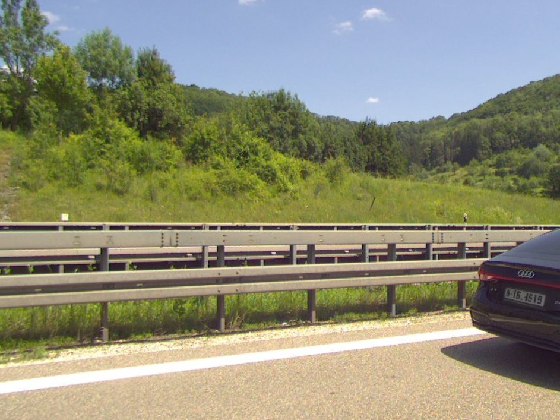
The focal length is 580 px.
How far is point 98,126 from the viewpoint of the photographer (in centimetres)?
3343

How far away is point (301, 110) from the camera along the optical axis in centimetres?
6259

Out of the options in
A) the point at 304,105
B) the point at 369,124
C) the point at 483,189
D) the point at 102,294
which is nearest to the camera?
the point at 102,294

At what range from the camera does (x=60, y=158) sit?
30849 millimetres

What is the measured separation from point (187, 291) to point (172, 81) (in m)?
47.5

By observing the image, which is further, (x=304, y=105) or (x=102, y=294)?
(x=304, y=105)

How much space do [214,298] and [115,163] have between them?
24.6 meters

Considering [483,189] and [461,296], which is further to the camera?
[483,189]

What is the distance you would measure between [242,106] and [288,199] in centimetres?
3109

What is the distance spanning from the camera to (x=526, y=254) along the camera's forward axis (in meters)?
4.96

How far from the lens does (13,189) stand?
1115 inches

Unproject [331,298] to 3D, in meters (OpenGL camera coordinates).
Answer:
(0.76, -1.23, -8.44)

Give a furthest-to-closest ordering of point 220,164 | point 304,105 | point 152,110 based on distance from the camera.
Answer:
point 304,105, point 152,110, point 220,164

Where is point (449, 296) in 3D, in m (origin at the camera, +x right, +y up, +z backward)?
(1.53, -0.74, -5.13)

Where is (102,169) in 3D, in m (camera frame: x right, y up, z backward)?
(-9.60, 2.15, -32.77)

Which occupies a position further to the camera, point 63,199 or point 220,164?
point 220,164

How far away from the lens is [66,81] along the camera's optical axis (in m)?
34.7

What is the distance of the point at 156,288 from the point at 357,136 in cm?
6758

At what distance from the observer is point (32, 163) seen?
104ft

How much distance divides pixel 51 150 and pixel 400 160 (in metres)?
52.5

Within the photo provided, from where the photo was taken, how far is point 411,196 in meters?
38.3

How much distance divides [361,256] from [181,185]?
23567 millimetres

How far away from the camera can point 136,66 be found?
171 feet
